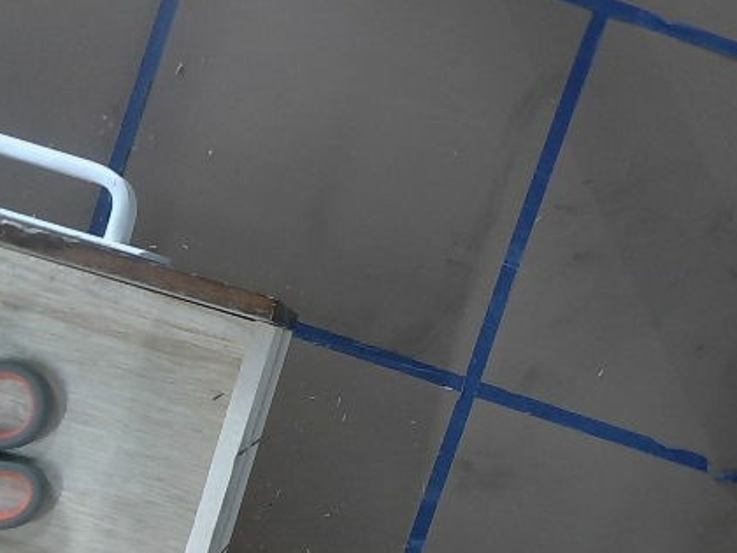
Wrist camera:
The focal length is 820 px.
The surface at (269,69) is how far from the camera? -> around 49.5cm
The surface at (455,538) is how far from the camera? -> around 49.0cm
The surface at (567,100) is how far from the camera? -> around 48.6cm
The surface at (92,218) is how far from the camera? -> around 50.1cm
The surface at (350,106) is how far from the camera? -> around 49.2cm
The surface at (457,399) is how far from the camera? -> around 48.9cm
